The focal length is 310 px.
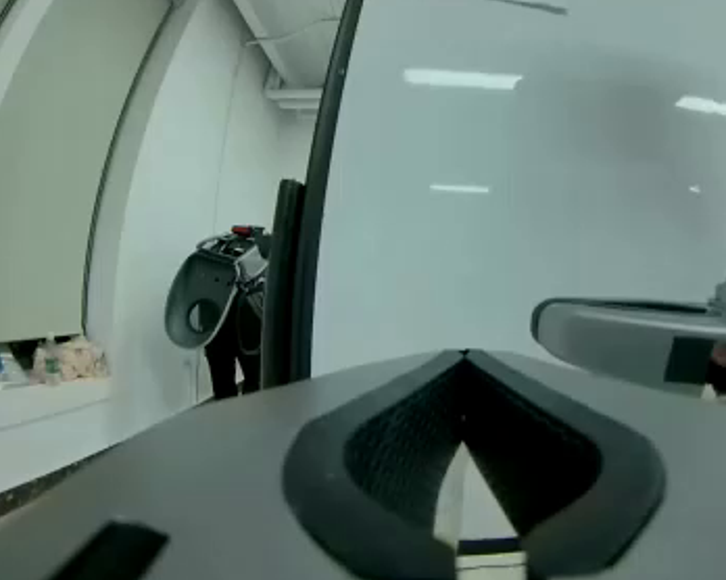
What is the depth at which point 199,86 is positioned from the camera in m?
1.801

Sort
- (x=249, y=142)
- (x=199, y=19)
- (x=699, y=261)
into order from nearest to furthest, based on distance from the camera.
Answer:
(x=699, y=261) → (x=199, y=19) → (x=249, y=142)

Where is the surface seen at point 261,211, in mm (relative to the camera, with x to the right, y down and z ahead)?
(-944, -677, 2909)

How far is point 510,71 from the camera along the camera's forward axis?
0.209 metres

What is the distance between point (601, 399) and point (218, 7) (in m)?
2.643

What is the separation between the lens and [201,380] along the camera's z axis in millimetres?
2353

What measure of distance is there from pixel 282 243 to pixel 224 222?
2.478 meters

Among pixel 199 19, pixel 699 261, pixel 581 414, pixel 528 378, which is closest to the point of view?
pixel 581 414

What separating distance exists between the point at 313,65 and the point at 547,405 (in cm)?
295.0

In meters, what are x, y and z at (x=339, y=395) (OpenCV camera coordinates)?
(-0.007, 0.028, 0.087)

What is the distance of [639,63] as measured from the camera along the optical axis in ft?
0.566

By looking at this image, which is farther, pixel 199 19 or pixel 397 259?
pixel 199 19

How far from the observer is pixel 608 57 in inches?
7.15

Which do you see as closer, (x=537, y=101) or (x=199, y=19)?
(x=537, y=101)

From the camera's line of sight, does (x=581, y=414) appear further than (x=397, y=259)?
No

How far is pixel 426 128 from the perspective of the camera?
0.230 meters

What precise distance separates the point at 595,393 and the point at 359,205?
0.208 metres

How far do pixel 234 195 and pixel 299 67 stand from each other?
1.199 m

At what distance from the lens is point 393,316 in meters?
0.243

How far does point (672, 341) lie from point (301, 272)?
23.4 centimetres

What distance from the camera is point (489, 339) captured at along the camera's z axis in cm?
22.8

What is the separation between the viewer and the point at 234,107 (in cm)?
218.7

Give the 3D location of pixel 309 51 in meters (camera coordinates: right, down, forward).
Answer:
(-0.540, -1.818, 2.100)
